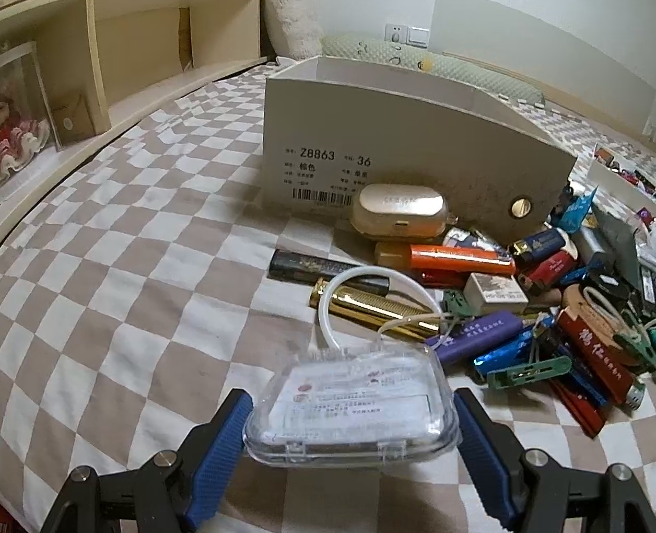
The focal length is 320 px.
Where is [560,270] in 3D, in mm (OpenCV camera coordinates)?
(189, -3, 213)

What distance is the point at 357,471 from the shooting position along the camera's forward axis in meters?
0.12

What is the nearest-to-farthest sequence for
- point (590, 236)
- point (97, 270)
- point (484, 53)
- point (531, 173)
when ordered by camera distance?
1. point (97, 270)
2. point (531, 173)
3. point (590, 236)
4. point (484, 53)

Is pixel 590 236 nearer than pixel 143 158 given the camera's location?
Yes

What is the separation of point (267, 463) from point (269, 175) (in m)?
0.22

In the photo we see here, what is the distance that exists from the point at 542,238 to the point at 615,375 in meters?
0.13

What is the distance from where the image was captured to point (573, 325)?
0.16 meters

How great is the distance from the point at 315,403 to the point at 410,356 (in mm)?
43

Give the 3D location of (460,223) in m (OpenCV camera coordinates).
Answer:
(0.115, -0.040, 0.263)

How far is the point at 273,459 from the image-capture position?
8.8 cm

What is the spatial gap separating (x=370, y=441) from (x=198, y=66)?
1.21 meters

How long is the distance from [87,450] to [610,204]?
2.431 ft

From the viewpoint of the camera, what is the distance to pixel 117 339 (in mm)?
158

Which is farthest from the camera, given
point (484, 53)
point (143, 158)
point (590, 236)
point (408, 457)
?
point (484, 53)

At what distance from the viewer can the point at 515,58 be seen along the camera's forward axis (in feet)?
3.14

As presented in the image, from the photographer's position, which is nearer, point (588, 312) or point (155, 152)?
point (588, 312)

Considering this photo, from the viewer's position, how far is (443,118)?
0.21 meters

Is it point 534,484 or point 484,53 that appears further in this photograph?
point 484,53

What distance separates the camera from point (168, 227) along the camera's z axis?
24.1 cm

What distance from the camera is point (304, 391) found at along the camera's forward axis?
0.368ft

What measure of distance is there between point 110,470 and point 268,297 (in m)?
0.14

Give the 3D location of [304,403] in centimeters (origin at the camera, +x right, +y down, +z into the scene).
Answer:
(-0.9, 4.8, 10.5)

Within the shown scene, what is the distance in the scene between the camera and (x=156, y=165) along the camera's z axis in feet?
1.08
